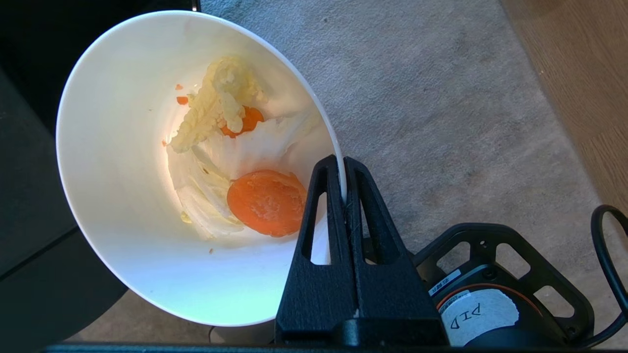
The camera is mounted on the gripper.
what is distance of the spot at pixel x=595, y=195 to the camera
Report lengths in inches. about 28.1 inches
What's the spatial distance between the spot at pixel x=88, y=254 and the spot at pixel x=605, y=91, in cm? about 98.9 centimetres
